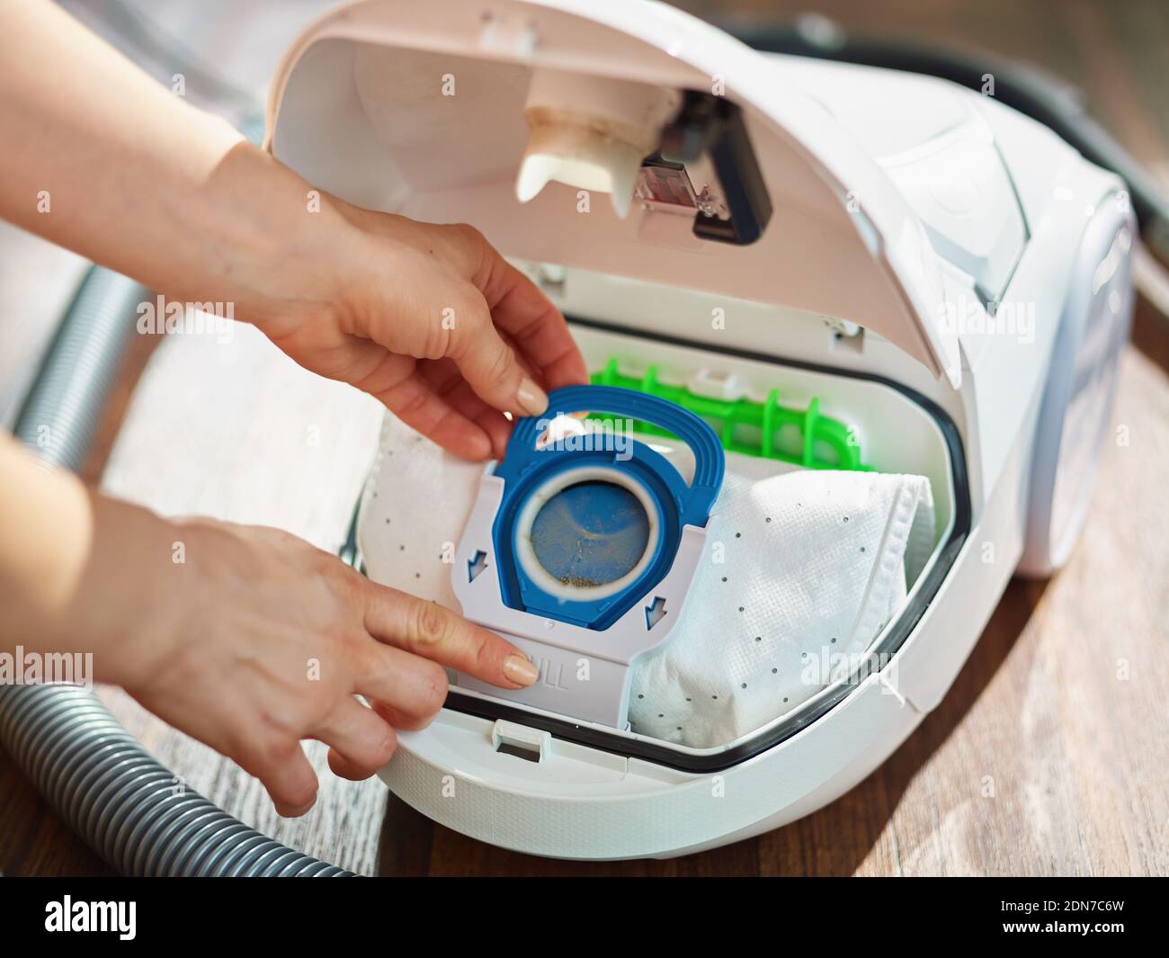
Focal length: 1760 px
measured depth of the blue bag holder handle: 69.7 cm
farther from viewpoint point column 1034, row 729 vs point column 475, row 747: Point column 1034, row 729
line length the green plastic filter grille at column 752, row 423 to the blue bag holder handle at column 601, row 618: 14.2 cm
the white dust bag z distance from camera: 69.4 cm
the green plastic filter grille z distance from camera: 79.1 cm
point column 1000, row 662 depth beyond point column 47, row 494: 26.6 cm
